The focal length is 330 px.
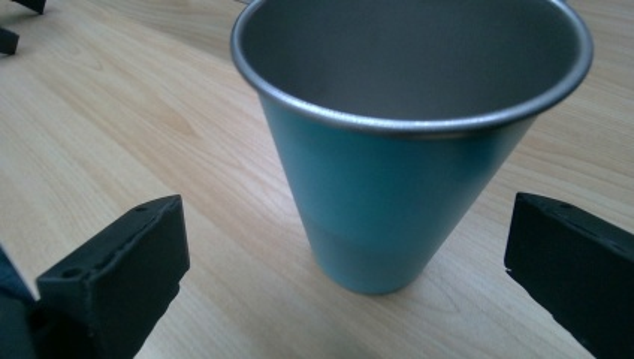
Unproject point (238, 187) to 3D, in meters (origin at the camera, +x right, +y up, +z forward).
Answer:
(-0.047, -0.005, 0.196)

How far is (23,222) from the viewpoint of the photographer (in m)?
0.188

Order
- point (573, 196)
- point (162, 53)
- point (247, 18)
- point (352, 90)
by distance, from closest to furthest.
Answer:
1. point (247, 18)
2. point (352, 90)
3. point (573, 196)
4. point (162, 53)

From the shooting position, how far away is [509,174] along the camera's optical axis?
7.50 inches

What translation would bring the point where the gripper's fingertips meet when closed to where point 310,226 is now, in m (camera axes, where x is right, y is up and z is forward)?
(-0.011, -0.011, 0.007)

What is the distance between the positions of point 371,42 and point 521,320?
0.132 metres

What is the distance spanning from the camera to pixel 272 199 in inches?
7.45

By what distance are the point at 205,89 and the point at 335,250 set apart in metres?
0.201

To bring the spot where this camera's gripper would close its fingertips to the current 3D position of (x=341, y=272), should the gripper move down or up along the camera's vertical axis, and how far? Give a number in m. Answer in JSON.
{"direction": "down", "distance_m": 0.033}

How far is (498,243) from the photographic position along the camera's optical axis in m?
0.163

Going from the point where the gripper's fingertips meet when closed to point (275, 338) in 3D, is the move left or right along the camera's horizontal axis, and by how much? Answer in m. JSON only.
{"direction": "left", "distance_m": 0.026}

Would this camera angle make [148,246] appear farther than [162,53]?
No

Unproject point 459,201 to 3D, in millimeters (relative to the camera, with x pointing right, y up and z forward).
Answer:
(37, -6, 85)

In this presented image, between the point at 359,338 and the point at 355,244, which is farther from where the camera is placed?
the point at 359,338

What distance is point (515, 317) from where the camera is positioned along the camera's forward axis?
14.0cm

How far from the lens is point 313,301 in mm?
150

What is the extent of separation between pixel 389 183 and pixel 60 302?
0.210 feet

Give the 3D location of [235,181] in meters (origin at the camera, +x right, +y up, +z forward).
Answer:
(-0.050, -0.002, 0.199)

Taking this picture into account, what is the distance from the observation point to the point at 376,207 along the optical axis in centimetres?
8.1

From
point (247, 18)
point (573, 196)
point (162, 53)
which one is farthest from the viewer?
point (162, 53)

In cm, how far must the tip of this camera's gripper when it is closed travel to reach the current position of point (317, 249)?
3.3

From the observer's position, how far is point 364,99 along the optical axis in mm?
135

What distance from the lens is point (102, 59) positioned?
306 mm

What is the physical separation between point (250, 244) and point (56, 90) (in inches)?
9.52

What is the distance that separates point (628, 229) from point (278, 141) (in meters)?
0.190

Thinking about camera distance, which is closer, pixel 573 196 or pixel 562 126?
pixel 573 196

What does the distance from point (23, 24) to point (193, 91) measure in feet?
0.909
